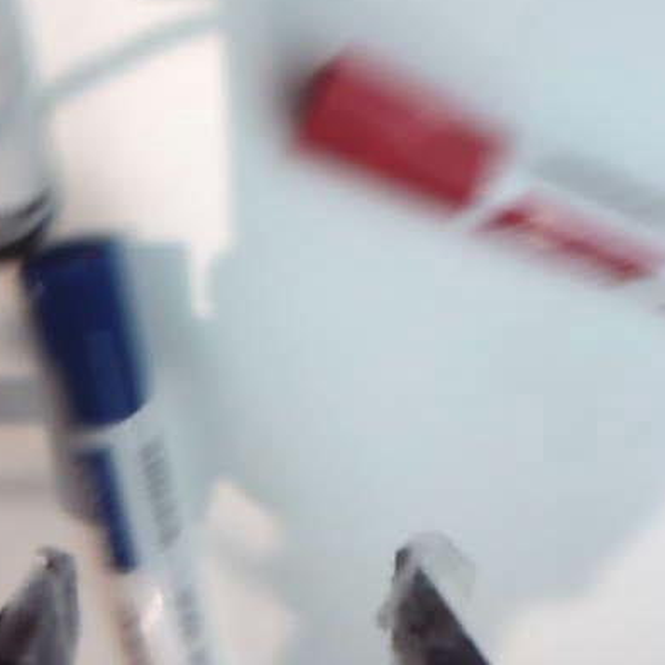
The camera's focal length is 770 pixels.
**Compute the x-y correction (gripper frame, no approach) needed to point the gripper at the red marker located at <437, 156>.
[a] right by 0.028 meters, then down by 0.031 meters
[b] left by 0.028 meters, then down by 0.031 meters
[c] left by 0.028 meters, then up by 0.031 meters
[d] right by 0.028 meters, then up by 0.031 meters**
[d] right by 0.028 meters, then up by 0.031 meters

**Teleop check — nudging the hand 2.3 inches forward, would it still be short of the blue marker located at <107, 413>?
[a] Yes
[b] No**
[b] No

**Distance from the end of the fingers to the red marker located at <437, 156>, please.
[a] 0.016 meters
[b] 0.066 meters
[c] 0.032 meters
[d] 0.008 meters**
[b] 0.066 meters

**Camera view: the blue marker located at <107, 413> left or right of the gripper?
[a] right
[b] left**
[b] left

